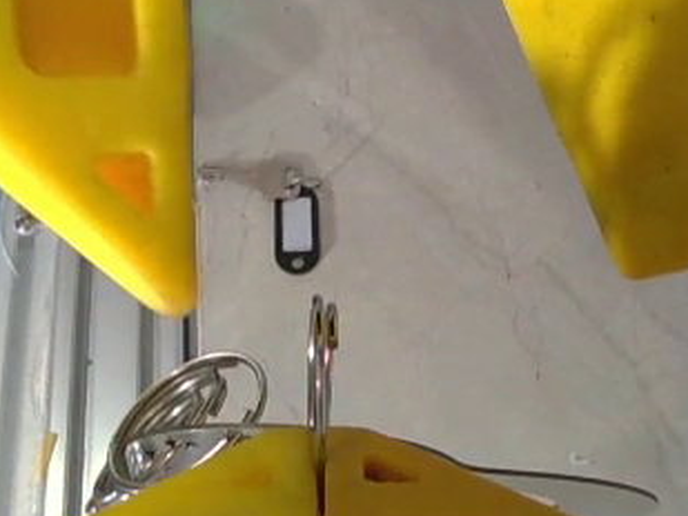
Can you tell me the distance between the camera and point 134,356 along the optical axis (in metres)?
0.401

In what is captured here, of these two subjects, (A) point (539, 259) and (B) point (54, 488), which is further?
(A) point (539, 259)

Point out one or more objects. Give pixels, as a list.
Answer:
- thin silver ring [317, 370]
- small dark keyring [297, 227]

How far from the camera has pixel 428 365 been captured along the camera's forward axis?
0.411 metres

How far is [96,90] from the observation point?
0.255ft

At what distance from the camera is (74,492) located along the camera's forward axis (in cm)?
37.6

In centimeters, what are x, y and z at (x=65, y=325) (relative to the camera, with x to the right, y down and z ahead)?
(-12.8, 3.1, 40.4)

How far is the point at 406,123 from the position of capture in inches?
18.35

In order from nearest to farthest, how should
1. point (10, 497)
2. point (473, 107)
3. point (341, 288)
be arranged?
point (10, 497), point (341, 288), point (473, 107)

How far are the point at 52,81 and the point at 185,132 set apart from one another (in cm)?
1.3

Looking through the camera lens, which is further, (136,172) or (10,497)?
(10,497)

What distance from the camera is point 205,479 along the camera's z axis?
0.265 feet

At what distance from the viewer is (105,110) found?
0.078 meters

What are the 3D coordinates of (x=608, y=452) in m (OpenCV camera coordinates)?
(0.116, 0.084, 0.401)

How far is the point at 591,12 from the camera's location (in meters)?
0.118

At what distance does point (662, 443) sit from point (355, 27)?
26.6 cm

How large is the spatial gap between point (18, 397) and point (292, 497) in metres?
0.342

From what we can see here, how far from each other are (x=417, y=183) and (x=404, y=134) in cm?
3.0
